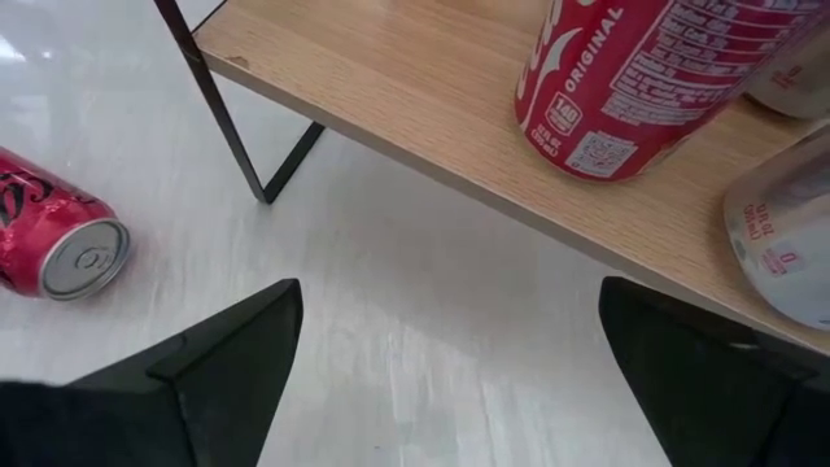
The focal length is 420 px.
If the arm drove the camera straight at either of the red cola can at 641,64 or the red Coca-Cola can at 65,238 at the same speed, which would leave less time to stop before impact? the red cola can
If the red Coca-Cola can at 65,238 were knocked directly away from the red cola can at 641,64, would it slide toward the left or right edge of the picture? left
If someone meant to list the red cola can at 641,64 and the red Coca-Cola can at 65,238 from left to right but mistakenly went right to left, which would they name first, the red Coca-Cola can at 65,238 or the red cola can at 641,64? the red cola can
